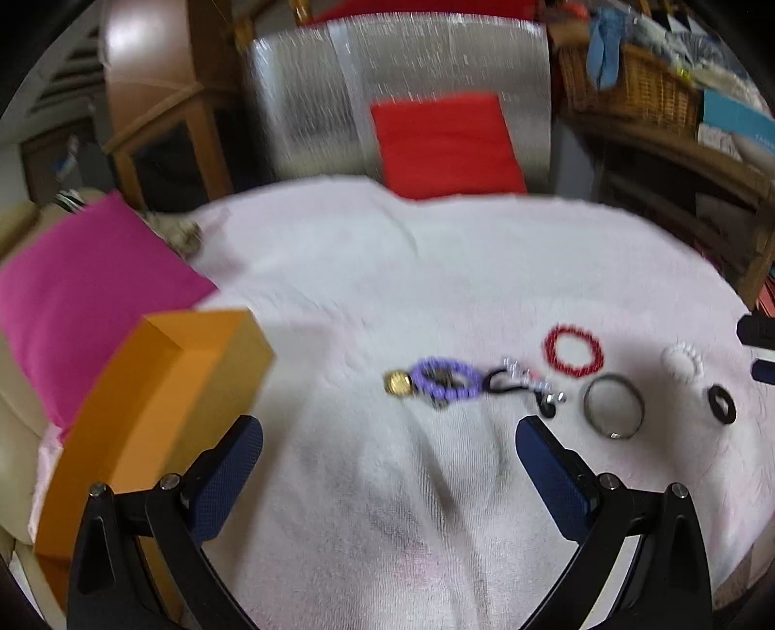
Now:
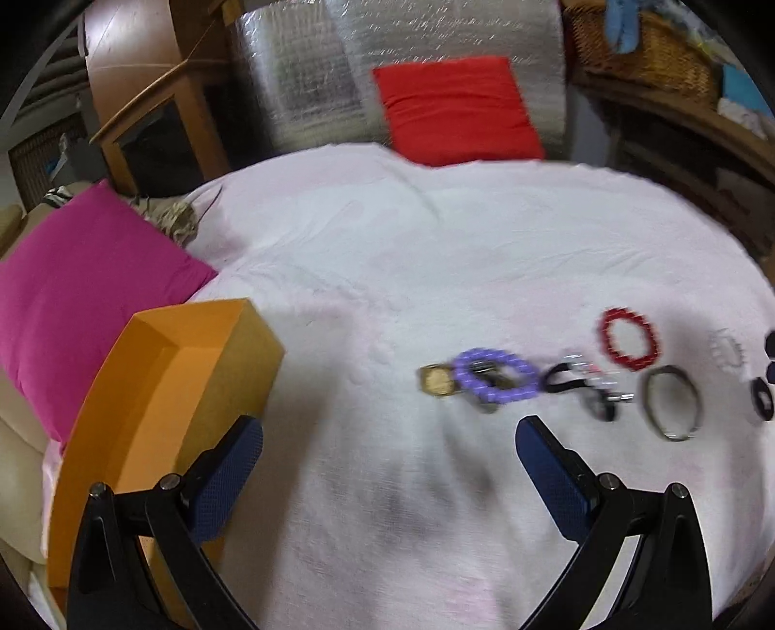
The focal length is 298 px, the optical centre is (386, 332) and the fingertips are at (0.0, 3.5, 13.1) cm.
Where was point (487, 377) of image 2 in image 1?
[440, 380]
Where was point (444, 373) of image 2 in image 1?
[405, 377]
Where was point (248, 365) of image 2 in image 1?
[242, 369]
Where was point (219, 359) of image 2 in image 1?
[217, 362]
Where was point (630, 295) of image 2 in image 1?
[580, 314]
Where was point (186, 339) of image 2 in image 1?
[188, 343]
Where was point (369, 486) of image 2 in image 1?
[340, 475]
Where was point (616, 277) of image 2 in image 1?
[570, 298]
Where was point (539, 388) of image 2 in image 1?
[484, 390]
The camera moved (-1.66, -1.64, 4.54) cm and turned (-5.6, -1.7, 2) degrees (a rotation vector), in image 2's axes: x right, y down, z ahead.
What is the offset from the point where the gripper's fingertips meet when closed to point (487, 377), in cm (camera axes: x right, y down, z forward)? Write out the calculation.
Same point in image 1: (440, 380)
Lens distortion: too large to triangulate
Depth by eye ~ 19.6 cm
Right of the camera ~ 6.9 cm
Down from the camera ~ 3.1 cm
From the fingertips = (right, down, depth) - fingertips = (6.9, 3.1, 19.6) - (0.0, 3.5, 13.1) = (6.9, -0.4, 6.5) cm
If I closed now, would that point be between the fingertips? no
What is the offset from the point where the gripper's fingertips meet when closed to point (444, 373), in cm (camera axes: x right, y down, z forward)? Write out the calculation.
Same point in image 1: (405, 377)
Lens distortion: small
With the camera's turn undone = (405, 377) rotated by (5.6, 1.7, -2) degrees = (415, 347)
Shift in x = 415 - 444 = -29 px
Pixels from centre = 415 - 386 = 29 px
Depth = (focal length * move right - pixels from centre * move ahead) / shift = (298 * (-1.66) - 29 * 4.54) / (-29) = (-494.68 - 131.66) / (-29) = -626.34 / (-29) = 21.6 cm
Right of the camera = (x - centre x) * depth / focal length = (444 - 386) * 21.6 / 298 = 4.2 cm
Down from the camera = (y - centre y) * depth / focal length = (373 - 332) * 21.6 / 298 = 3.0 cm
From the fingertips = (right, down, depth) - fingertips = (4.2, 3.0, 21.6) - (0.0, 3.5, 13.1) = (4.2, -0.5, 8.5) cm
If I closed now, would that point be between the fingertips? no
